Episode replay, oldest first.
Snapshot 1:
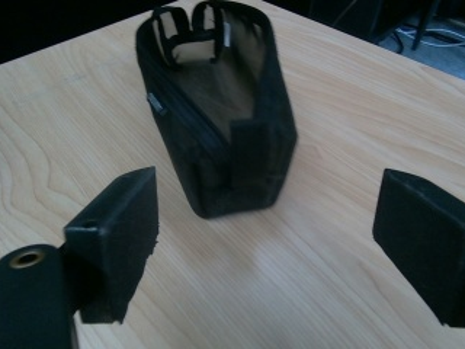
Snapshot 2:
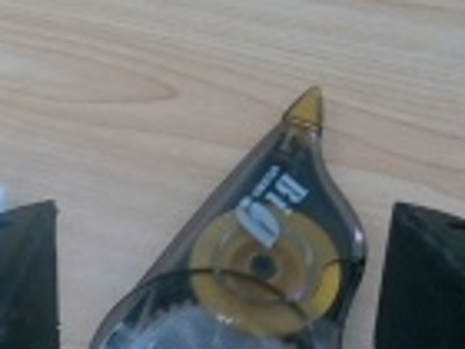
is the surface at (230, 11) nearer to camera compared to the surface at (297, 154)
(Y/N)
N
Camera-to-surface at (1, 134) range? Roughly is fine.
0.19m
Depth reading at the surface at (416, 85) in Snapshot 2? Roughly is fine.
0.20m
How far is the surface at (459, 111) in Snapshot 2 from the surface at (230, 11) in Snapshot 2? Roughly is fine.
0.07m
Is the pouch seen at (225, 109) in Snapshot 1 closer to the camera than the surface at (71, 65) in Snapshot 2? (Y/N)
N
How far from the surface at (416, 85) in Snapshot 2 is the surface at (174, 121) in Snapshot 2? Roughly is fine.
0.06m
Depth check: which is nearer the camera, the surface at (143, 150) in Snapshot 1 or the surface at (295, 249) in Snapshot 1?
the surface at (295, 249) in Snapshot 1
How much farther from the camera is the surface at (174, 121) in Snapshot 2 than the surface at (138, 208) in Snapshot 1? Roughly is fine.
0.11m
